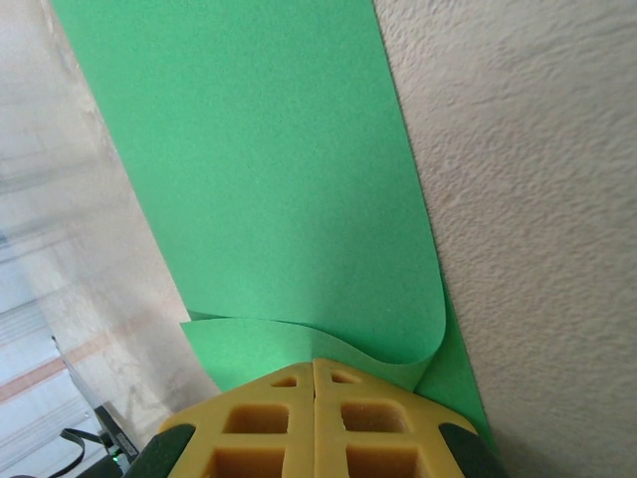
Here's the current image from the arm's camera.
(1) For point (164, 176) and the curled green paper at (268, 179), which is farther from the camera?
Solution: point (164, 176)
(2) Camera-to-point (368, 370) range? Give it in centimetres.
Solution: 8.1 cm
(3) Looking at this photo, what's the depth of point (121, 315)? Give it in centimetres.
Solution: 21.7 cm
(4) how far away is point (45, 211) from the camera in this shot
Give it in centimetres.
Solution: 26.0 cm
